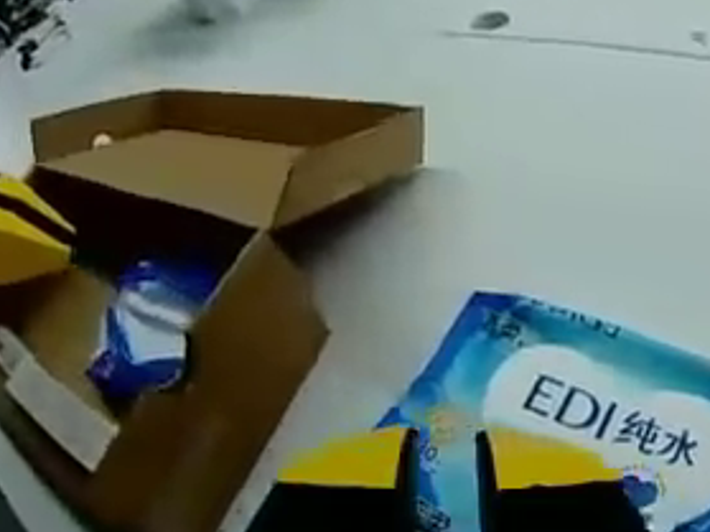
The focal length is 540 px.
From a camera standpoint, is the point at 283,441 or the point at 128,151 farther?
the point at 128,151

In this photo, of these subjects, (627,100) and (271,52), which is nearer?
(627,100)

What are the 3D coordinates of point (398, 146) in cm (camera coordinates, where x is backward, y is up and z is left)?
(-32.5, 7.4, -2.6)

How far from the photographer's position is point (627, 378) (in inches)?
7.86

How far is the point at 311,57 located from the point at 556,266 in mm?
389

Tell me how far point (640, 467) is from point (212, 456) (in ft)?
0.619

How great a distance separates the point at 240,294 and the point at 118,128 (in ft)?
1.059

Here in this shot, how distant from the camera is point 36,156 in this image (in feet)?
1.335

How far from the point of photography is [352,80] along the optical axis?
1.630 ft

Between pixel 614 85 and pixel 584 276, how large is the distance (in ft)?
0.637

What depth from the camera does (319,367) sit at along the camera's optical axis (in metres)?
0.300

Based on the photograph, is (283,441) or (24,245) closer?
(24,245)

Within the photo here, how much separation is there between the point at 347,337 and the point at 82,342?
0.215m

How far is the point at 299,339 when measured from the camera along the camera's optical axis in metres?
0.287

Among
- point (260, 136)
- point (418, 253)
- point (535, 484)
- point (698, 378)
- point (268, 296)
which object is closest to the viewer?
point (535, 484)

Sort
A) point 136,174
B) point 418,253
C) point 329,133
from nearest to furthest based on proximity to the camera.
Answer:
point 418,253 → point 136,174 → point 329,133

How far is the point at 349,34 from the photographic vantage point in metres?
0.571

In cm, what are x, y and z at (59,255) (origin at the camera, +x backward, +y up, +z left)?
(-20.3, 0.0, 12.6)

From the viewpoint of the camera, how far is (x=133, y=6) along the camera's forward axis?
3.482 ft

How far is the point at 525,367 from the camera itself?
0.220 metres

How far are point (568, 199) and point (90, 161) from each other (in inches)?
14.67

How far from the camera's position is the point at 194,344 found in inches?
8.87

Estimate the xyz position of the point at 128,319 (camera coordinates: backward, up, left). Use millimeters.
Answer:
(-304, -35, 138)
